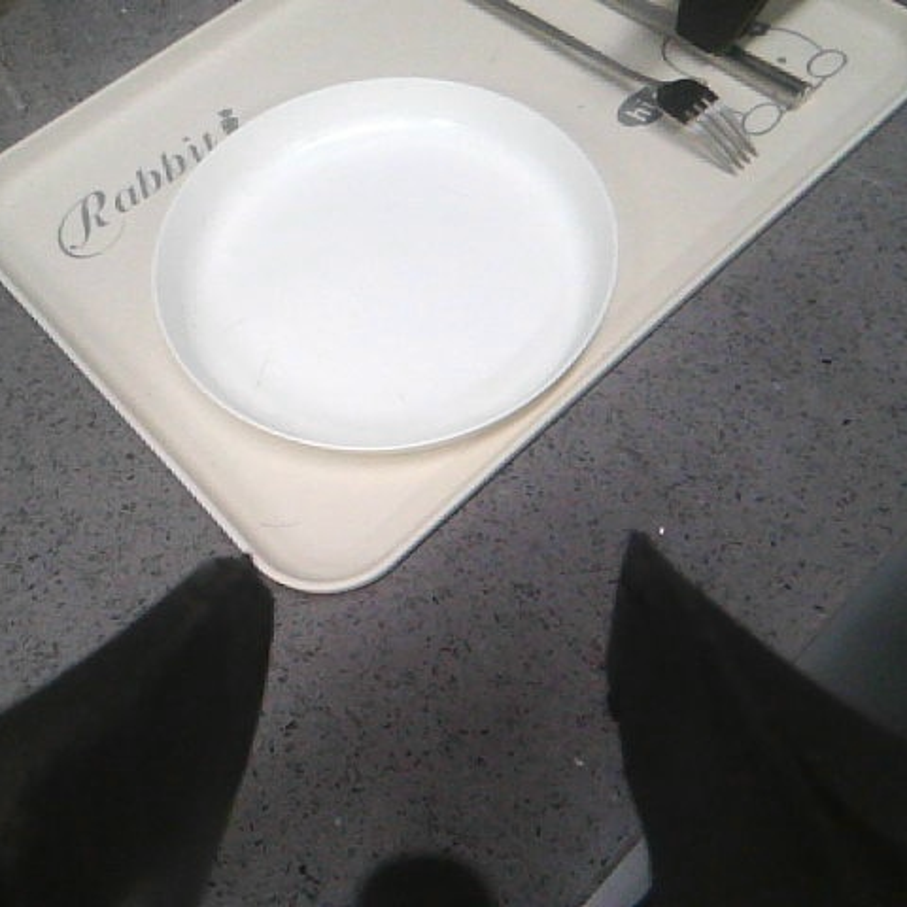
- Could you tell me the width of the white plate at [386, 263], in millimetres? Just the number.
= 183
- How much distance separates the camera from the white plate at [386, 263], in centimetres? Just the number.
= 38.4
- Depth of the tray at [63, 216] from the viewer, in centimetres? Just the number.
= 41.2
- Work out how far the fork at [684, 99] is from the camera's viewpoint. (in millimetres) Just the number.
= 402
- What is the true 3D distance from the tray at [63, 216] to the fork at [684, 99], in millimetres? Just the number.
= 276
